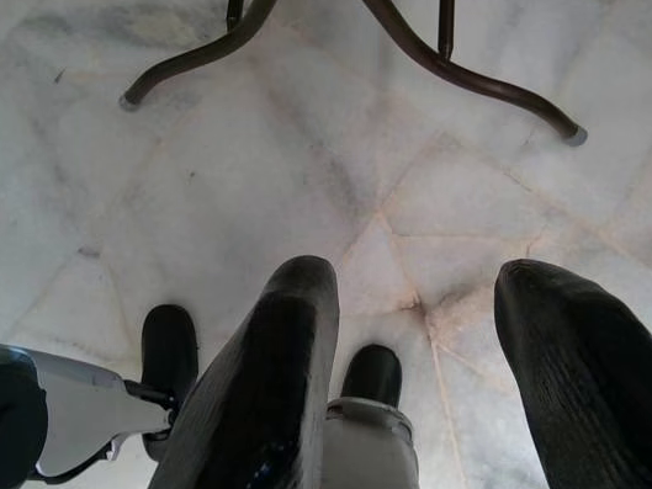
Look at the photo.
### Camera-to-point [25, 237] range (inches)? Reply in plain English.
Point [25, 237] lies at roughly 28.4 inches from the camera.

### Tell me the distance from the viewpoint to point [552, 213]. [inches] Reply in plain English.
By my estimate, point [552, 213] is 25.8 inches from the camera.

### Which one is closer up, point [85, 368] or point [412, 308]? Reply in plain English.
Comparing point [85, 368] with point [412, 308], the nearer to the camera is point [85, 368].

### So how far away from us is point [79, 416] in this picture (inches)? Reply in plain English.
The depth of point [79, 416] is 16.3 inches.

